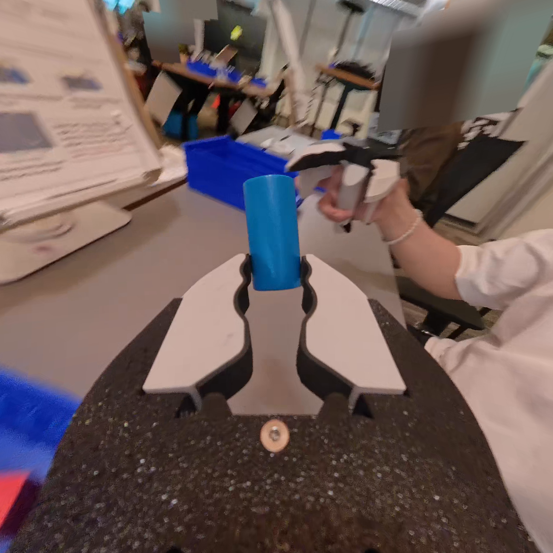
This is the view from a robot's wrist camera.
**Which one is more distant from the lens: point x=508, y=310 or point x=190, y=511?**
Point x=508, y=310, it's more distant.

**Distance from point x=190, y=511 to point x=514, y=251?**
They're about 53.2 cm apart.

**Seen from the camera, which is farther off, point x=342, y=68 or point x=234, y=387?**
Point x=342, y=68 is farther.

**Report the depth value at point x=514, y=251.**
Around 37.8 cm.

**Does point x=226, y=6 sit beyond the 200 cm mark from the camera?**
yes

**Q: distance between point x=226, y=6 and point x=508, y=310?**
It's about 680.1 cm.

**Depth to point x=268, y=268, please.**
12.5 cm.

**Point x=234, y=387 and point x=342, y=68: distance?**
Roughly 320.4 cm in a straight line.

